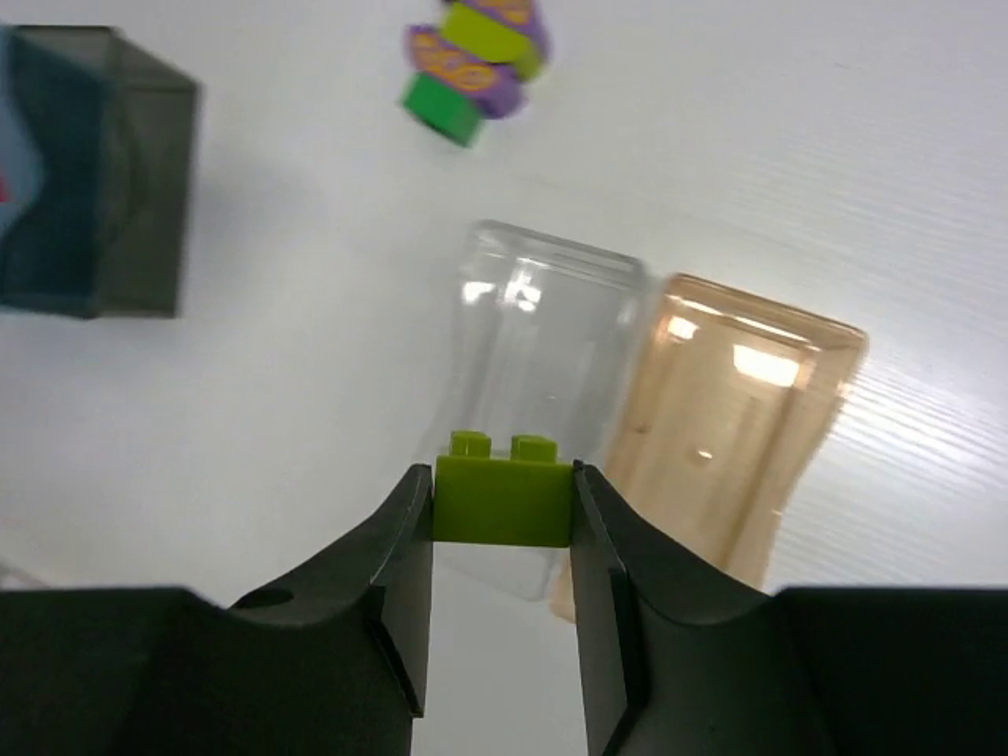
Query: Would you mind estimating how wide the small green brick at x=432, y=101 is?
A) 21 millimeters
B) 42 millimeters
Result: A)
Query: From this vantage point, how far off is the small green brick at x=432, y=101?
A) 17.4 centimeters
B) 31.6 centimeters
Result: B)
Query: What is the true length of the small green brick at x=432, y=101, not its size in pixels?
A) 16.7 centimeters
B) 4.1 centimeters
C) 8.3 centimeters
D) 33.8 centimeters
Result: B)
